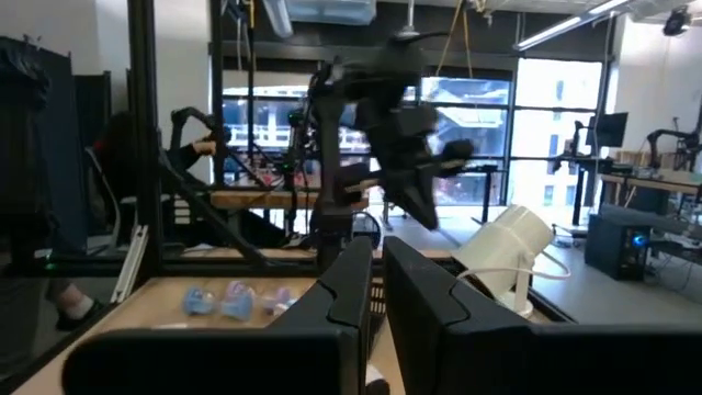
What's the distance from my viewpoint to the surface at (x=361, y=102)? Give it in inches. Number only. 19.0
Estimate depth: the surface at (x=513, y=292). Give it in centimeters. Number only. 59.2
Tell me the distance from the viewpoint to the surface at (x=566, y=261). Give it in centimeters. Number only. 331.2
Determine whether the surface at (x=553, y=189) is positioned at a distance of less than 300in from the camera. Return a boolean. true
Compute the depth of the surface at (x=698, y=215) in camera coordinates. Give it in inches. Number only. 108.7
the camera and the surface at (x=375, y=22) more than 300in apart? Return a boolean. false
